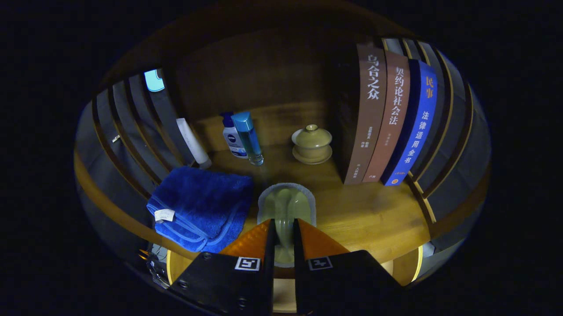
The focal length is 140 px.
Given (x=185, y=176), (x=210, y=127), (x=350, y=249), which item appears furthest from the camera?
(x=210, y=127)

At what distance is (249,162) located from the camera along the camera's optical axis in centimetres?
34.3

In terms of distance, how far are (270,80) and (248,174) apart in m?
0.241

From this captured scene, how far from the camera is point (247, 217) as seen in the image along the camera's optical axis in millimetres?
230

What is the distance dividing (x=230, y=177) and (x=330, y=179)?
186 millimetres

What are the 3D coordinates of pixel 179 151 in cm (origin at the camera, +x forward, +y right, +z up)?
(29.8, -27.1, 3.6)

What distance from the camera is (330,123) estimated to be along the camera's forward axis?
12.86 inches

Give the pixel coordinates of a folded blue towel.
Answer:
[200,208]

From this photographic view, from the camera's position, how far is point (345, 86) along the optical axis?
169 mm

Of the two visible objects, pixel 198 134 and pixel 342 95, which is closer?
pixel 342 95

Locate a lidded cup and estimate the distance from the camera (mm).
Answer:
(312, 144), 267 mm

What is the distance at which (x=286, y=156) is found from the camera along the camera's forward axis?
1.114ft

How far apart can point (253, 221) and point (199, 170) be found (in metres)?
0.151

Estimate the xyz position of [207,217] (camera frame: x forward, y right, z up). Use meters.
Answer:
(0.168, -0.108, -0.087)

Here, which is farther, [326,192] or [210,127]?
[210,127]

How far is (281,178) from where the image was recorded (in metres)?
0.289

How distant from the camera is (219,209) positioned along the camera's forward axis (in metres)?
0.187

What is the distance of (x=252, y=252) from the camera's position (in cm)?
7.3

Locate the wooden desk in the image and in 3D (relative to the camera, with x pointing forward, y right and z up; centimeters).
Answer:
(369,210), at (20.0, 14.3, -9.1)

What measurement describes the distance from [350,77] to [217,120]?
0.324 meters

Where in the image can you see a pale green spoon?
[286,210]

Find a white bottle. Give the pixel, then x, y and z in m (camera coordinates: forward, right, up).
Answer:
(232, 138), at (0.308, -0.119, 0.067)
